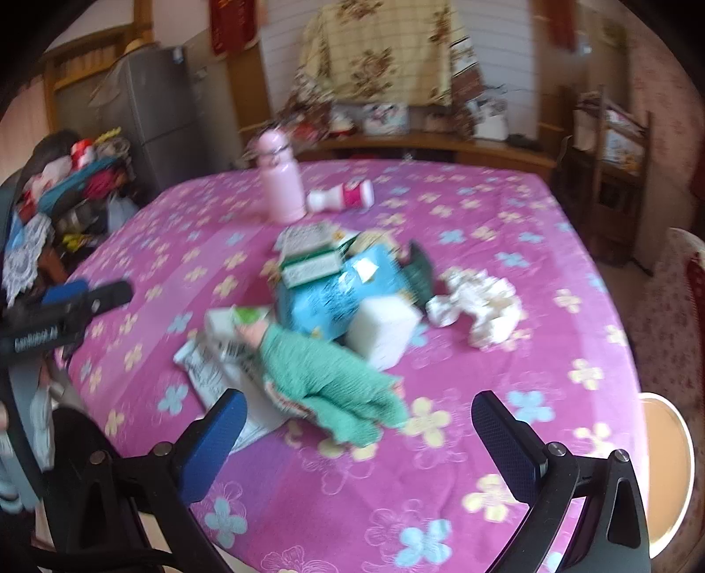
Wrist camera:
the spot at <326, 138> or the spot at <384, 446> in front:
spot at <384, 446>
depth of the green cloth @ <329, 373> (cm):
18
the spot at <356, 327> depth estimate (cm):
21
